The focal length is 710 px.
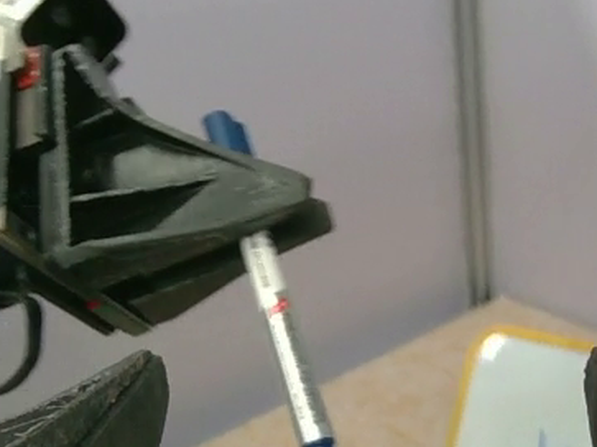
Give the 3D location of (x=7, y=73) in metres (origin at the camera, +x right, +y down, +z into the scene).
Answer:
(-0.105, -0.054, 0.279)

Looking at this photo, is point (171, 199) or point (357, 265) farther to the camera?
point (357, 265)

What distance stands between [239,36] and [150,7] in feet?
0.328

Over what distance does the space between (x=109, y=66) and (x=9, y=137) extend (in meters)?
0.094

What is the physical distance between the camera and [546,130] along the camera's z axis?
2.956ft

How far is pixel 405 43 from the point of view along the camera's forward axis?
0.919 meters

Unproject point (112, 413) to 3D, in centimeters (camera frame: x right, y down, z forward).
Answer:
(-3.0, 3.1, 11.8)

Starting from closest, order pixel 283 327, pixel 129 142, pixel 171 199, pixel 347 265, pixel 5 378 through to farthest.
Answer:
pixel 283 327, pixel 171 199, pixel 129 142, pixel 5 378, pixel 347 265

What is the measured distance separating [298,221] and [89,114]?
8.9cm

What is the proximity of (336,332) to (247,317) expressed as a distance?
0.140 meters

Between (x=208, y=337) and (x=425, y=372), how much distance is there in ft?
0.883

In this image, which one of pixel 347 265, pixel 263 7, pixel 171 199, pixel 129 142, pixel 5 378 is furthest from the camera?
pixel 347 265

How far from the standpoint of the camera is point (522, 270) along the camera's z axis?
100.3cm

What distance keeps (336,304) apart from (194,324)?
0.199 m

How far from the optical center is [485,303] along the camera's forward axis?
1032 millimetres

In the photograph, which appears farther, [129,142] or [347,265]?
[347,265]

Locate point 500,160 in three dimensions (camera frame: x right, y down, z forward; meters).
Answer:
(0.286, -0.089, 0.983)

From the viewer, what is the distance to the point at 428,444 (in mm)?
738

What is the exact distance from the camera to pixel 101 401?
0.376ft

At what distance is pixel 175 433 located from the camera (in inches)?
33.28

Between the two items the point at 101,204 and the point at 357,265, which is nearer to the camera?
the point at 101,204

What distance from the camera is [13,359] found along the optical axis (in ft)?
2.426

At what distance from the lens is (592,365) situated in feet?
0.452
